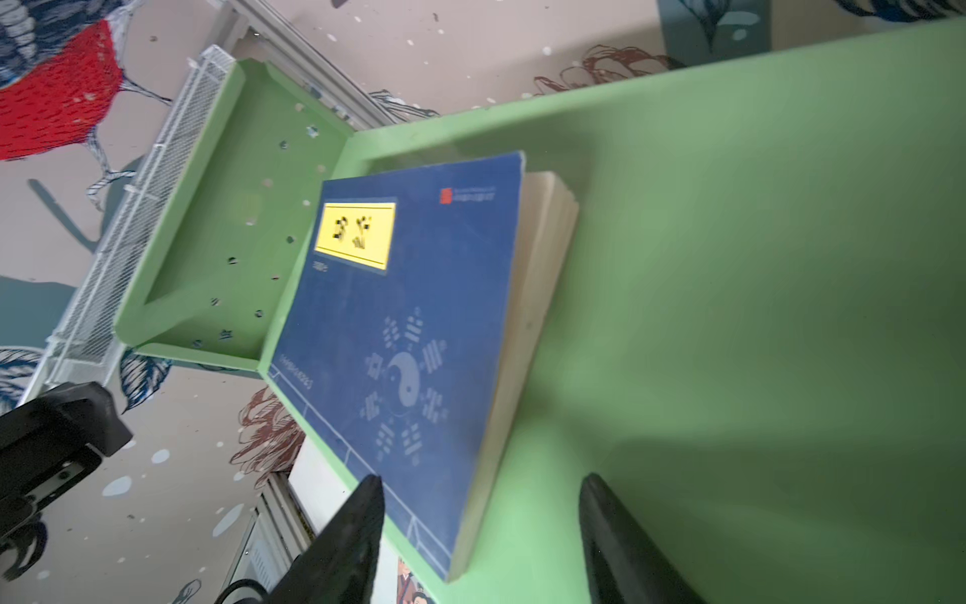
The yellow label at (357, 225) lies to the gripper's left.
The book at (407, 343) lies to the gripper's left.
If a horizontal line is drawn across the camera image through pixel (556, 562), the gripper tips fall above it.
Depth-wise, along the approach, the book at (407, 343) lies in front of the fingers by 5 centimeters.
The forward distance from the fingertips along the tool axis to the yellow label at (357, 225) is 12 centimeters.
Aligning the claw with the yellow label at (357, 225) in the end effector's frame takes 6 centimeters to the left and 4 centimeters up.
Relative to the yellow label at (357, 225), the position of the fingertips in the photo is lower.
